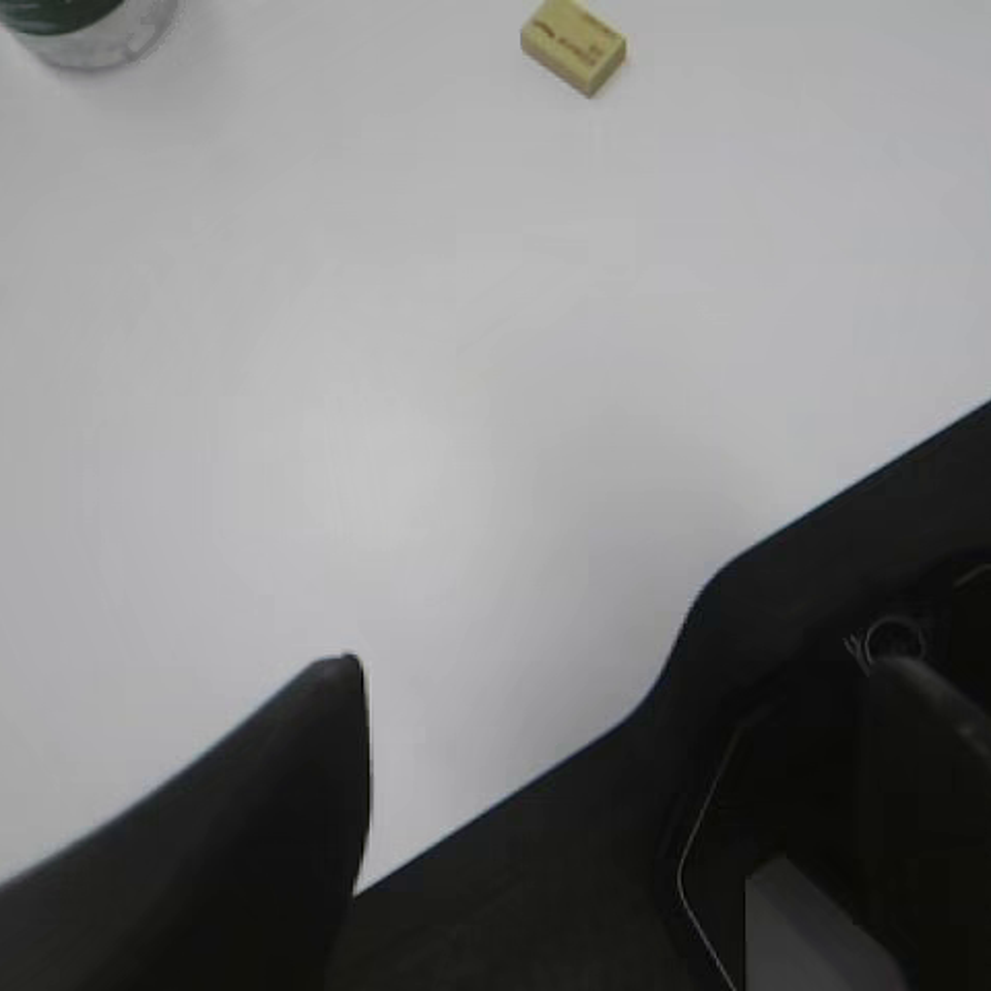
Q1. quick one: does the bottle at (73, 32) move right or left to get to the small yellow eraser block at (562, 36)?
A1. right

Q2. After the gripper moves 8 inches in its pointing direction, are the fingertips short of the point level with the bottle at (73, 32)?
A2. yes

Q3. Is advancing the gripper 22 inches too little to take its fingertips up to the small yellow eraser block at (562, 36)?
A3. no

